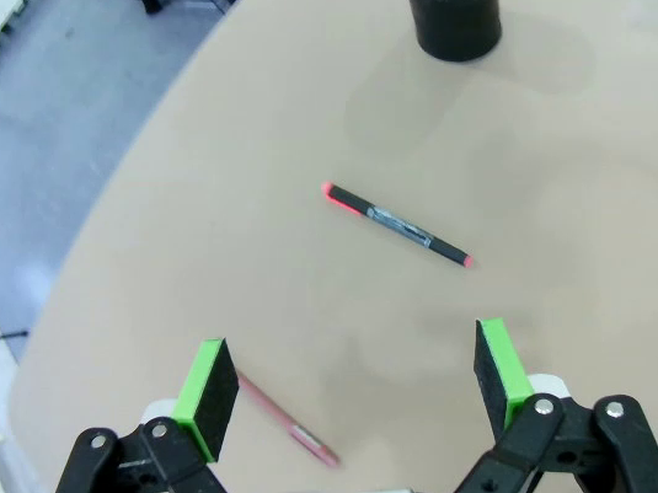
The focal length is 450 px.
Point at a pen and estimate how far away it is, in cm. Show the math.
Location: (338, 196)
Endpoints: (323, 188), (471, 262)
Size in pixels = √((471 - 323)² + (262 - 188)²) = 165 px
Real size ≈ 13.7 cm
Depth = focal length × real size / size in pixels = 450 × 13.7 / 165 = 37.4 cm
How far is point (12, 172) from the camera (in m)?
2.110
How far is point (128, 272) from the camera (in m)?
0.427
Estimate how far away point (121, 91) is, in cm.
193.9
